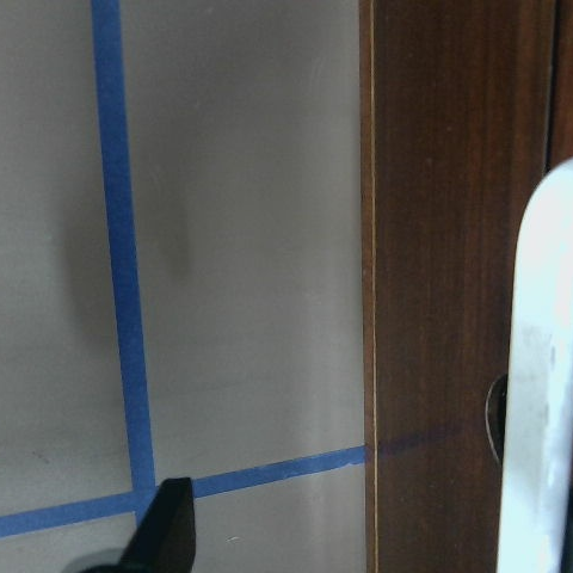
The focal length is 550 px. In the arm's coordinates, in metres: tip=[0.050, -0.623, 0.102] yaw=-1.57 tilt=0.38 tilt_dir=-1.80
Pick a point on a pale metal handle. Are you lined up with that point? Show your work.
Pale metal handle: pixel (544, 358)
Where the gripper would land: (259, 371)
Offset right in the image ≈ 0.020 m
Offset up in the image ≈ 0.051 m
Image right, in the arm's axes = (cos(yaw), sin(yaw)) = (cos(-1.57), sin(-1.57)) = (0.001, -1.000)
Image up, in the arm's axes = (-sin(yaw), cos(yaw)) = (1.000, 0.001)
Move = offset right × image right + offset up × image up = 0.020 × (0.001, -1.000) + 0.051 × (1.000, 0.001) = (0.051, -0.020) m
New position = tip + move = (0.050, -0.623) + (0.051, -0.020) = (0.101, -0.643) m
Distance to move = √(0.051² + (-0.020)²) = 0.055 m
Lined up (within 0.02 m)? 0.055 ≥ 0.02, so no
